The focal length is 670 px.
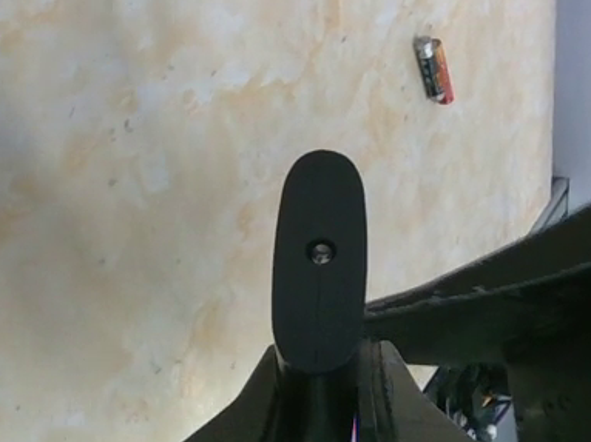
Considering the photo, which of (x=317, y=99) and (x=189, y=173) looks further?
(x=317, y=99)

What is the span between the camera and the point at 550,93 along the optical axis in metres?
0.684

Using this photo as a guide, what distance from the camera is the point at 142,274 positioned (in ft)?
0.777

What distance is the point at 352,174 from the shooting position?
0.352 ft

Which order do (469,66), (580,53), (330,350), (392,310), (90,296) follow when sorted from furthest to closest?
(580,53)
(469,66)
(90,296)
(392,310)
(330,350)

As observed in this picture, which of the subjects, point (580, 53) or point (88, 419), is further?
point (580, 53)

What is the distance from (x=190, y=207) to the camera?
0.254 meters

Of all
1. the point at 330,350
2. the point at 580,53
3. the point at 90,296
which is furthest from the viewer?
the point at 580,53

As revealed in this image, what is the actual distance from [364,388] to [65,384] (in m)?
0.134

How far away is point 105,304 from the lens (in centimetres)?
22.4

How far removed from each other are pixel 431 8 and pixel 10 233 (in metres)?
0.305

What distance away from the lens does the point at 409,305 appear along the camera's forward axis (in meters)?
0.180

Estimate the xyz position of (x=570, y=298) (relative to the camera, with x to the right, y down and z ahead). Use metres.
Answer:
(0.074, 0.021, 0.174)

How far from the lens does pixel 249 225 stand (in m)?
0.285

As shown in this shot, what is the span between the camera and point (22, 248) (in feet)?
0.644

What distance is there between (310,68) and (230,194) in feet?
0.256

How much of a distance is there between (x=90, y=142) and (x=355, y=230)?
134mm

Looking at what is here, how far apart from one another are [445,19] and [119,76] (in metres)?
0.276

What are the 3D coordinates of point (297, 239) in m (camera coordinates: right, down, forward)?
(0.000, 0.003, 0.105)

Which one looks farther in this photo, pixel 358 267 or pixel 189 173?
pixel 189 173

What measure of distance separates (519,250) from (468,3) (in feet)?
1.103

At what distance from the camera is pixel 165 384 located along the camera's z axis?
252mm

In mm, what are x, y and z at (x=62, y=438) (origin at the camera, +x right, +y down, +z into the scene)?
(-75, 70, 214)
